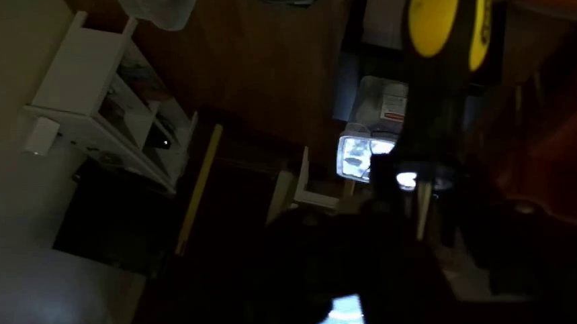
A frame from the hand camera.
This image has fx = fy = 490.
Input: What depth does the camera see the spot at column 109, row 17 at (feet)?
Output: approximately 8.6 feet
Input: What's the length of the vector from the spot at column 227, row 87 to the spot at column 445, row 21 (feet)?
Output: approximately 9.6 feet
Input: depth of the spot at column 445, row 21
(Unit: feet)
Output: approximately 0.5 feet
